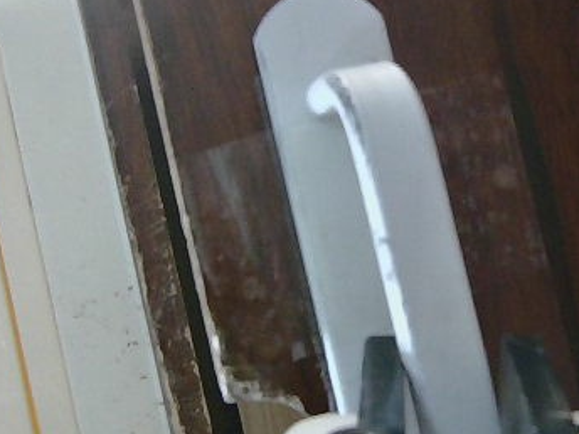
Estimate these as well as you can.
pixel [325, 2] depth beyond pixel [431, 310] = 30 millimetres
depth at pixel [101, 372] = 270 millimetres
distance camera to pixel [488, 322] = 178 millimetres
distance from camera to pixel [477, 9] = 180 millimetres
straight-line distance pixel [202, 41] to pixel [101, 372] = 137 millimetres
sensor-to-pixel [202, 41] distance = 175 millimetres
camera-to-pixel [499, 248] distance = 178 millimetres
